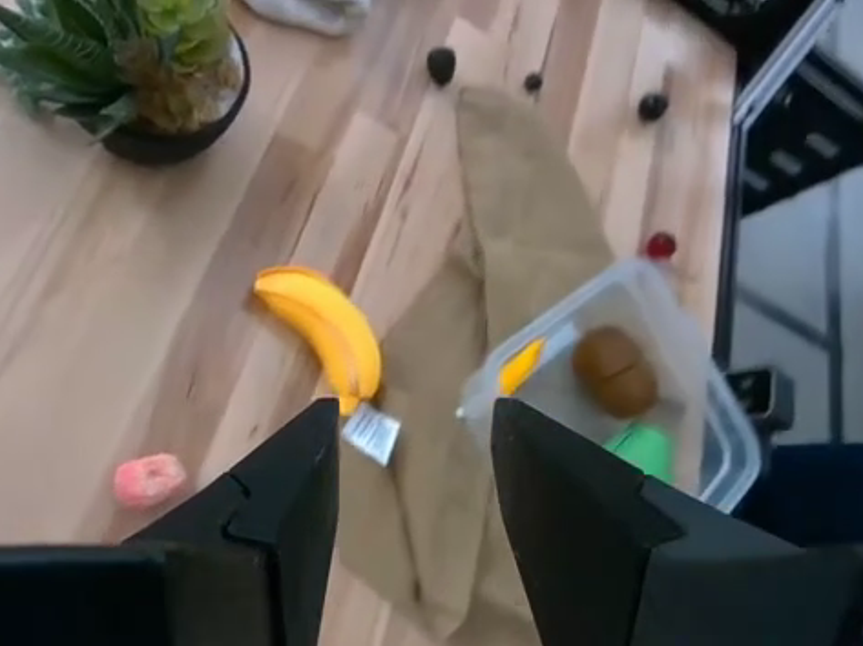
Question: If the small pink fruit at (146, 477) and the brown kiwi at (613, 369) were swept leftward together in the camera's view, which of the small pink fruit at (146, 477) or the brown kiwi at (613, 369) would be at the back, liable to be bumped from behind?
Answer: The brown kiwi.

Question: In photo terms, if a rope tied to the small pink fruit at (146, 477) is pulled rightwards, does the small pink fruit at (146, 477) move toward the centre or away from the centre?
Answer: Toward the centre.

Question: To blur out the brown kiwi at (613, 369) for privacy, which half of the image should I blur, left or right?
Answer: Right.

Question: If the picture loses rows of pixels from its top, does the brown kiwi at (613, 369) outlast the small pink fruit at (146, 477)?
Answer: No.

